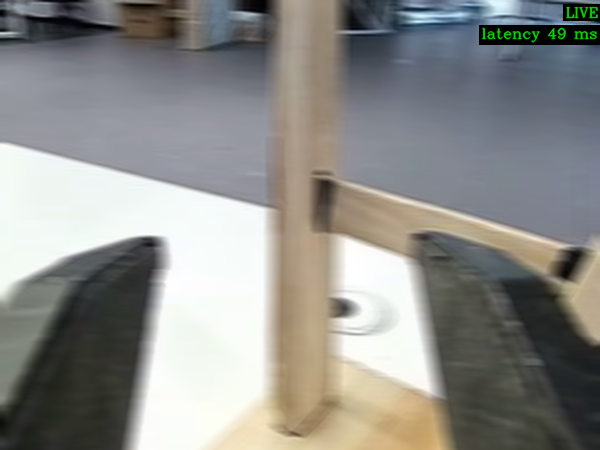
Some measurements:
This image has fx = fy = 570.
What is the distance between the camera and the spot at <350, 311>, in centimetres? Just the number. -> 43
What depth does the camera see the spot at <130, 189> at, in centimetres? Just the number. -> 63
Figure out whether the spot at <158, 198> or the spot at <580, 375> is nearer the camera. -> spot at <580, 375>
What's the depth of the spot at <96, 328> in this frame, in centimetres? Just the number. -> 7
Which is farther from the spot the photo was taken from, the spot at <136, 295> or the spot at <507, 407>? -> spot at <136, 295>
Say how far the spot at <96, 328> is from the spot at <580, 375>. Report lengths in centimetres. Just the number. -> 6
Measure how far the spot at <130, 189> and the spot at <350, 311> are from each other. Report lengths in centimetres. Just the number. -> 32
